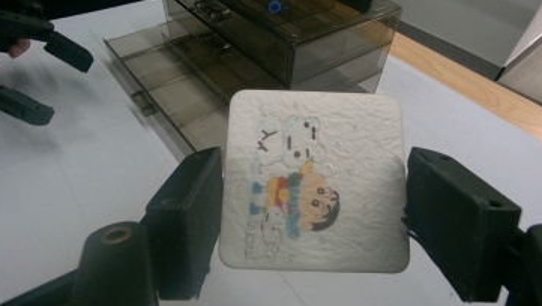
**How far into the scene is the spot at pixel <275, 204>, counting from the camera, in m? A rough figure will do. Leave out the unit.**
0.09

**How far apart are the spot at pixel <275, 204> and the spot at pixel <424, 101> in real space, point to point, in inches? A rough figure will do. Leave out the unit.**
13

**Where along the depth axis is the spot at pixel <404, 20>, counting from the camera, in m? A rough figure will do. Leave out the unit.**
1.61

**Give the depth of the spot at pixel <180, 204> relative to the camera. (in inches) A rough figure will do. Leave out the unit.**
3

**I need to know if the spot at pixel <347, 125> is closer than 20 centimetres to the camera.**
yes

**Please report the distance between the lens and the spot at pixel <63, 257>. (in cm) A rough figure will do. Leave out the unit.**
23

